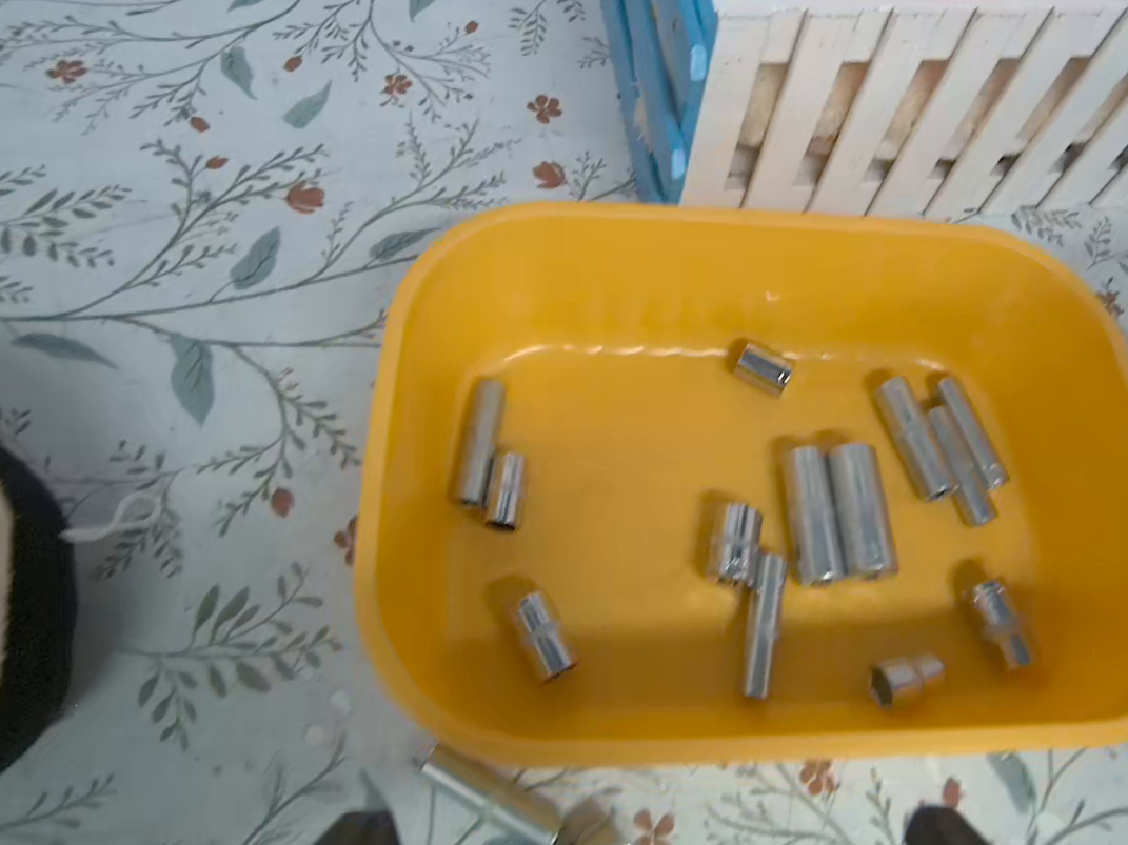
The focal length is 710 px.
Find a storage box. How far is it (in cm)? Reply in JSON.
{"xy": [404, 346], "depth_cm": 21.2}
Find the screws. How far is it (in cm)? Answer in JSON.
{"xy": [819, 516], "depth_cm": 25.5}
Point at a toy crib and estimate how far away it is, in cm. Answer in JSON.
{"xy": [962, 105], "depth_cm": 27.2}
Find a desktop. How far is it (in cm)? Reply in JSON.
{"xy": [34, 149], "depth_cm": 29.3}
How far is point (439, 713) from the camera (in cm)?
17.1
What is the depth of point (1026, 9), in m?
0.241
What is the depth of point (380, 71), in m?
0.334
